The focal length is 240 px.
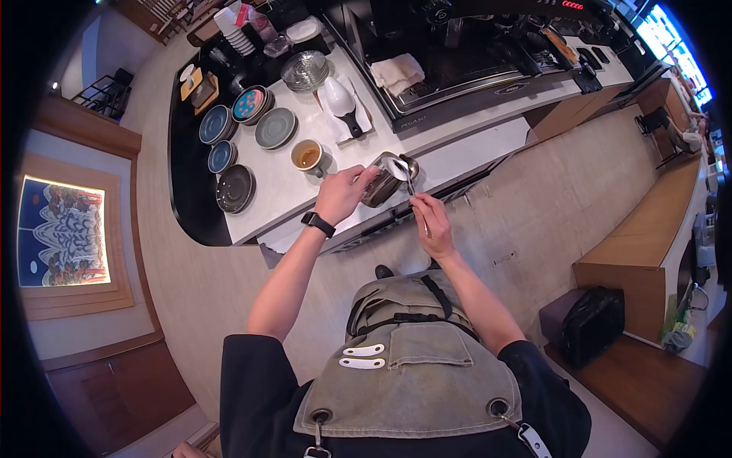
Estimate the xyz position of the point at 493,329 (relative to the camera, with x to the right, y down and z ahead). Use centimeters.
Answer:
(23.3, 19.4, 39.1)

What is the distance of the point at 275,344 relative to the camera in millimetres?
326

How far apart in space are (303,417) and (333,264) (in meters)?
1.335

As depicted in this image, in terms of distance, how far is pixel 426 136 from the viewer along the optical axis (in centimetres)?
58.6

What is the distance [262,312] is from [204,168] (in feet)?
1.896

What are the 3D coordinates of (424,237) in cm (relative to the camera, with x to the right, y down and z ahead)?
(9.9, 1.4, 47.3)

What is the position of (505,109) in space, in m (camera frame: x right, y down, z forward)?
(0.395, -0.368, 0.563)

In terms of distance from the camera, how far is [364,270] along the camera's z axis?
4.763ft

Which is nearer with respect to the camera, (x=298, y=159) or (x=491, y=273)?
(x=298, y=159)

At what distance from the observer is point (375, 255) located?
4.785 feet

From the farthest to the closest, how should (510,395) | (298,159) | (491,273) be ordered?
(491,273) → (298,159) → (510,395)

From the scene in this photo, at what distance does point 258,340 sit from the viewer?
0.314 metres

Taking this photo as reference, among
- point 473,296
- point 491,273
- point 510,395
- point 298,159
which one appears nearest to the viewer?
point 510,395

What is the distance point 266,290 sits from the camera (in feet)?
1.126

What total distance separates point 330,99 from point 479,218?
118.1 cm

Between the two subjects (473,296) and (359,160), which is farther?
(359,160)

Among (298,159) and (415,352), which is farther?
(298,159)

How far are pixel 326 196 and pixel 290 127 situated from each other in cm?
36.1

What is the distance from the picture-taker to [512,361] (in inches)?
9.97

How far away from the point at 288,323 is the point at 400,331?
189mm

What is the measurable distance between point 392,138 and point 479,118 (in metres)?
0.267

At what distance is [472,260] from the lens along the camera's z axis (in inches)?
54.59

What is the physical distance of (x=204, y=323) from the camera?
1.589 metres
